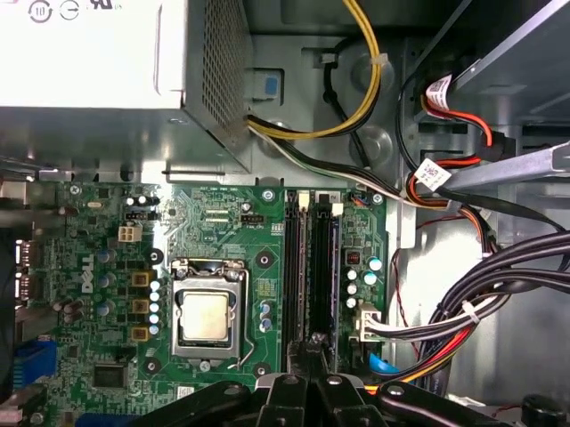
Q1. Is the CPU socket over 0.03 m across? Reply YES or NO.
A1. YES.

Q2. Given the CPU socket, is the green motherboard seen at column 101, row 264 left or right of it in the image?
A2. Left.

